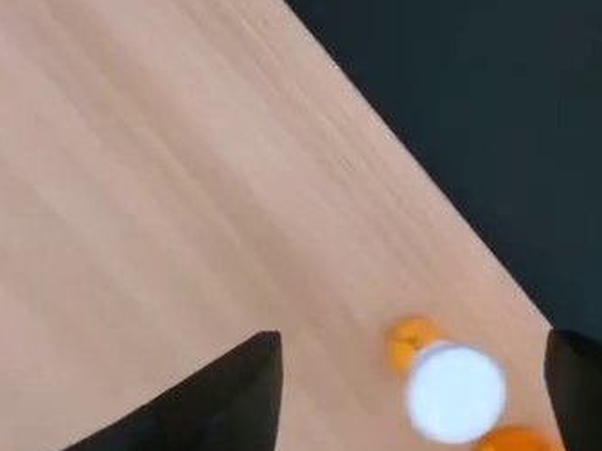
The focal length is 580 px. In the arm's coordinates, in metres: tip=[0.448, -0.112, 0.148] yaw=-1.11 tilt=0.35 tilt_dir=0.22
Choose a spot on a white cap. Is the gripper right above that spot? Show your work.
White cap: at (455, 387)
Where the gripper would land: (363, 297)
Error right in the picture ≈ 0.018 m
Error up in the picture ≈ -0.018 m
Picture right, in the arm's axes = (cos(yaw), sin(yaw)) = (cos(-1.11), sin(-1.11)) = (0.445, -0.896)
Picture up, in the arm's axes = (-sin(yaw), cos(yaw)) = (0.896, 0.445)
Move = error right × picture right + error up × picture up = 0.018 × (0.445, -0.896) + (-0.018) × (0.896, 0.445) = (-0.008, -0.024) m
New position = tip + move = (0.448, -0.112) + (-0.008, -0.024) = (0.440, -0.136) m
Distance to move = √((-0.008)² + (-0.024)²) = 0.025 m
Lined up (within 0.02 m)? 0.025 ≥ 0.02, so no
